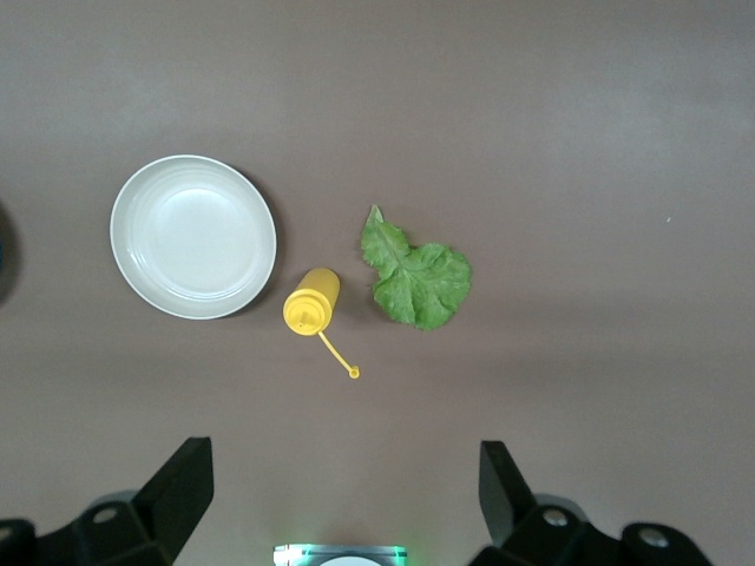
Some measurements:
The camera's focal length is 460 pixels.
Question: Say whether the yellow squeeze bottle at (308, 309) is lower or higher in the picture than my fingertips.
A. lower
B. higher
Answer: B.

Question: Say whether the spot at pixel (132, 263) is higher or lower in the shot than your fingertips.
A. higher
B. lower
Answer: A.

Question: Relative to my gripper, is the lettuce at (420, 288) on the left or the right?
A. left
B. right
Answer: B.

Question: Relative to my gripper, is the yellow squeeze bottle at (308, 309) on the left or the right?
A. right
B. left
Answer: B.

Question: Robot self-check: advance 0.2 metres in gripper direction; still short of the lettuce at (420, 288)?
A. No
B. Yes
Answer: B.

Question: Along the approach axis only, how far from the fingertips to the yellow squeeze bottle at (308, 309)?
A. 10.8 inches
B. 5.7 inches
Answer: A.

